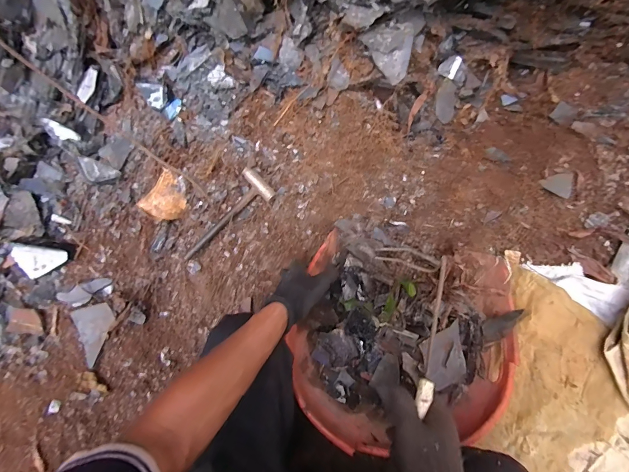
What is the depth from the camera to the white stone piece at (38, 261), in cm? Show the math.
Opposite edges: (10, 252), (68, 260)
Actual size parallel to the image plane ≈ 12.3 cm
Size in pixels = sqrt((68 - 10)^2 + (260 - 252)^2) = 59 px
Focal length ≈ 340 px
Depth = focal length * actual size / size in pixels = 340 * 12.3 / 59 = 70.9 cm
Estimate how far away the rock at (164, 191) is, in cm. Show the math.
Opposite edges: (182, 177), (151, 216)
Actual size parallel to the image plane ≈ 10.5 cm
Size in pixels = sqrt((182 - 151)^2 + (216 - 177)^2) = 50 px
Depth = focal length * actual size / size in pixels = 340 * 10.5 / 50 = 71.4 cm
